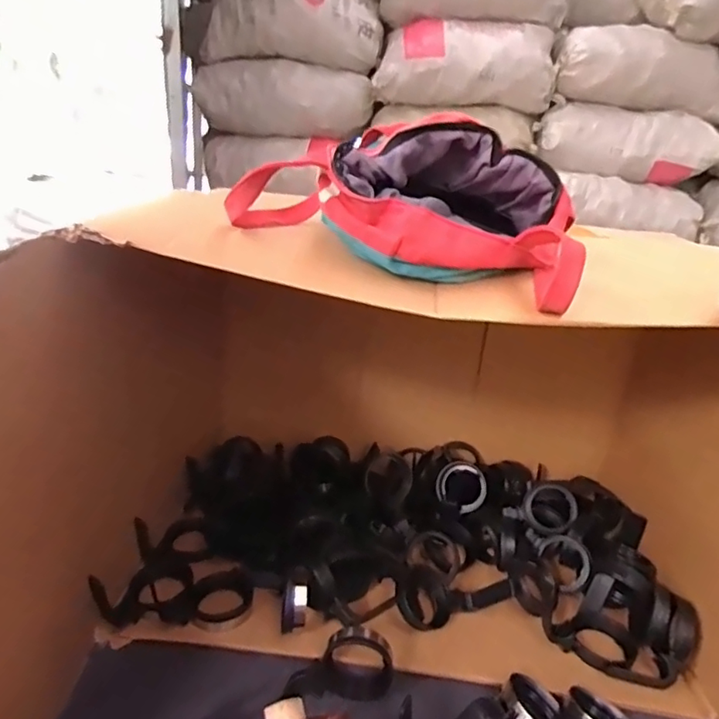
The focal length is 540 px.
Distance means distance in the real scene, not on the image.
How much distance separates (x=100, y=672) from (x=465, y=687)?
37.8 cm

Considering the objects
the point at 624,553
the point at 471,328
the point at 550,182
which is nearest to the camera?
the point at 550,182

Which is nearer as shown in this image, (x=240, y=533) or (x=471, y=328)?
(x=240, y=533)

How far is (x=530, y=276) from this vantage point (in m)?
0.487

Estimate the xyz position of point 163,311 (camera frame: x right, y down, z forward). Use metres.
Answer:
(-0.220, -0.053, 0.604)

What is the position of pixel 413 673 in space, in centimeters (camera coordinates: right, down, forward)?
(5.6, 33.0, 56.3)

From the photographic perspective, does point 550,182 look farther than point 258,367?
No

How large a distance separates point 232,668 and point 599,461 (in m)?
0.599

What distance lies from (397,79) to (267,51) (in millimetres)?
633

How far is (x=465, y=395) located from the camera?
2.800ft

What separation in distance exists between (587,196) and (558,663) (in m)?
2.424

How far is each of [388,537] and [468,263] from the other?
402 mm

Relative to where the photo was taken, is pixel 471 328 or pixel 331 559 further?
pixel 471 328

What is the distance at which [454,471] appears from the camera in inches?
30.91

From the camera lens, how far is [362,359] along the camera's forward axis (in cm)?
85.5

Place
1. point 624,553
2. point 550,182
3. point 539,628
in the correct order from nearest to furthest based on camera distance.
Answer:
point 550,182
point 539,628
point 624,553

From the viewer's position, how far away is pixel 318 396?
2.851 ft

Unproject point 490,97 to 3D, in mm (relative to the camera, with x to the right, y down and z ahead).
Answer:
(589, -1176, 2412)

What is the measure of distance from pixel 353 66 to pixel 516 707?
275.2cm

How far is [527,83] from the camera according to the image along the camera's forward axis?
2496mm

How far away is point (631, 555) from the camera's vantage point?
2.323ft

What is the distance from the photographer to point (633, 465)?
77.7 centimetres

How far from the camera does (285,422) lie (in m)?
0.874
